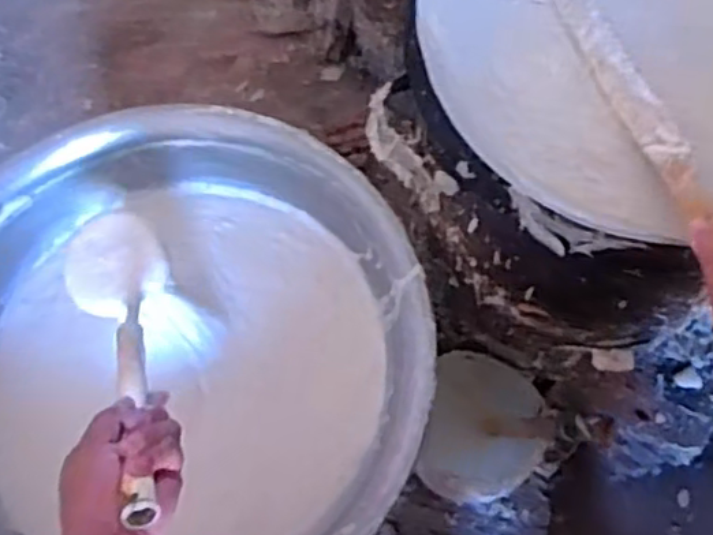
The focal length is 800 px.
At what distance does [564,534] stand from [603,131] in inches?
35.89

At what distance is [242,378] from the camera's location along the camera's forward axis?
0.878 meters

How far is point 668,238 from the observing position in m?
0.543

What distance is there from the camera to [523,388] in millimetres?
1029

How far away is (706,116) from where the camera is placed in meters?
0.541

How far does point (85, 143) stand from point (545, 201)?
20.39 inches

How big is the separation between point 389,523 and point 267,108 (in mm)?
806

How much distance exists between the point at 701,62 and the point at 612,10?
78 millimetres

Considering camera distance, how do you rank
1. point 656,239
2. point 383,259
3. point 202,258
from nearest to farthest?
point 656,239 < point 383,259 < point 202,258

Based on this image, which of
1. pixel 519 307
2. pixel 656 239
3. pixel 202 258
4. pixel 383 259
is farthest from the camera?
pixel 202 258

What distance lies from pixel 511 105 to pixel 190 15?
1.265 meters

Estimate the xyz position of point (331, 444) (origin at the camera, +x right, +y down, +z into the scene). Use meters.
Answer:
(-0.022, 0.185, 0.862)

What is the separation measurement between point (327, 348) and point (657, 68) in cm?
47.0

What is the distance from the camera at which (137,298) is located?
777mm

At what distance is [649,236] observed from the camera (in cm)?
54.5

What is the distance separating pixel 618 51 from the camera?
567mm

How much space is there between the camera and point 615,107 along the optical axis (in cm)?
55.3

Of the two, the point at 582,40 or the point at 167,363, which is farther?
the point at 167,363

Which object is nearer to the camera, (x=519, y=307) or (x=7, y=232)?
(x=519, y=307)

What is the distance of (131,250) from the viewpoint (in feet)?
2.549

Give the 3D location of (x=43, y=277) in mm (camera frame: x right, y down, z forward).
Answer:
(-337, 9, 930)

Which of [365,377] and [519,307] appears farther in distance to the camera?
[365,377]

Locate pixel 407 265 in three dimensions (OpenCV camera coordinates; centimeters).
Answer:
(5.3, -0.3, 77.6)
